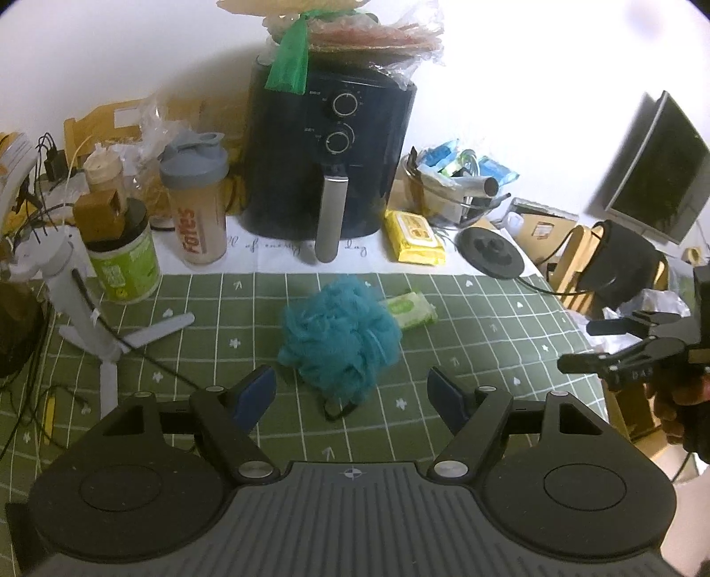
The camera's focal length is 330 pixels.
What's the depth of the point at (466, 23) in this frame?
around 0.551 m
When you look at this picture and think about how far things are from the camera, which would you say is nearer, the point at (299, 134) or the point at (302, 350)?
the point at (302, 350)
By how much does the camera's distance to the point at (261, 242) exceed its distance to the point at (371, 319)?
around 0.177 m
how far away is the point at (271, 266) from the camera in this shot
around 0.492 m
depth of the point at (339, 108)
around 0.366 m
